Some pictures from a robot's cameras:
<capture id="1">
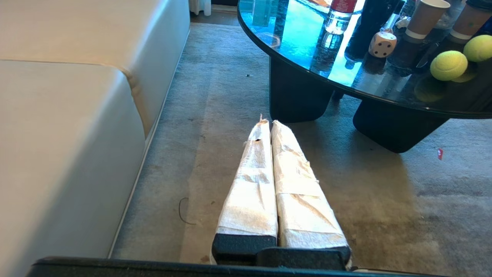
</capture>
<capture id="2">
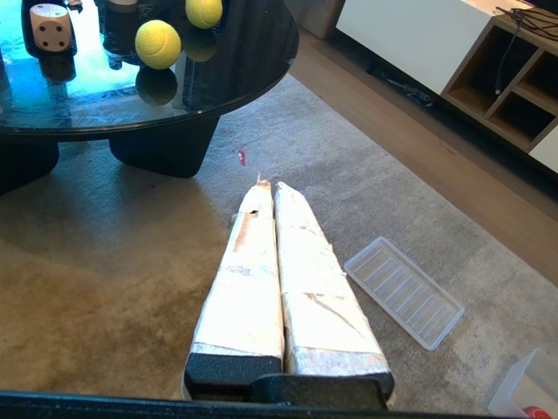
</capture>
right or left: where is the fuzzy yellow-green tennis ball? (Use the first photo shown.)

right

